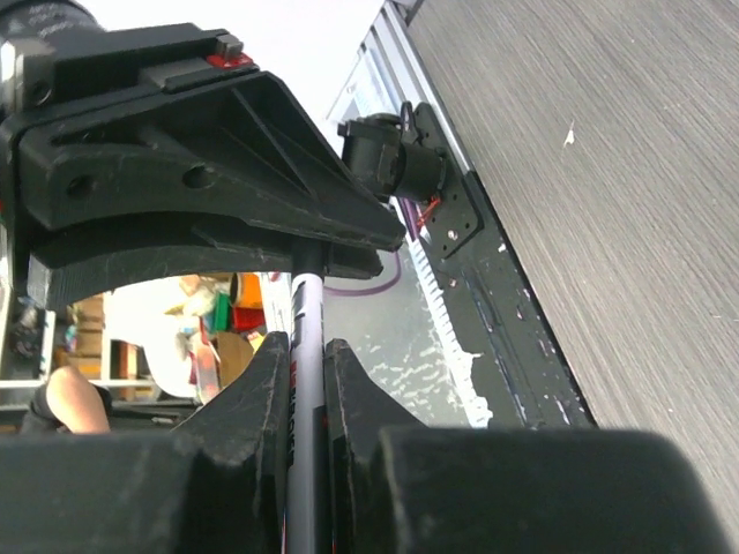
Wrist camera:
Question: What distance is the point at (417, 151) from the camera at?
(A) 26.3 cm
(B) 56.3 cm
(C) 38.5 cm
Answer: B

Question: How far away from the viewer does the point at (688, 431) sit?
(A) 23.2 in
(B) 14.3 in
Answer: B

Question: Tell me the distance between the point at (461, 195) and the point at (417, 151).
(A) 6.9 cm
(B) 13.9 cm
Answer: A

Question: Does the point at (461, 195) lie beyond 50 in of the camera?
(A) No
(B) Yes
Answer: A

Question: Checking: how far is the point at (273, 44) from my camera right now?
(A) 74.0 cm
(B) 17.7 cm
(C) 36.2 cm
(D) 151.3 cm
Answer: A

